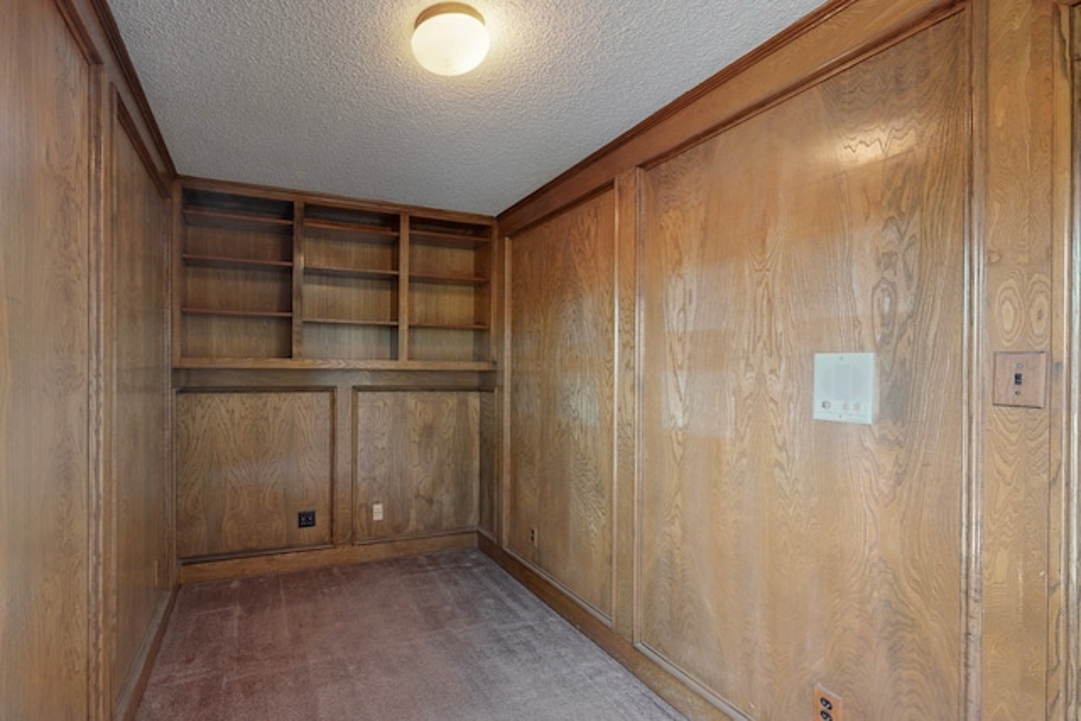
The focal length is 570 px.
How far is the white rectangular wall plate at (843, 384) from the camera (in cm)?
161.1
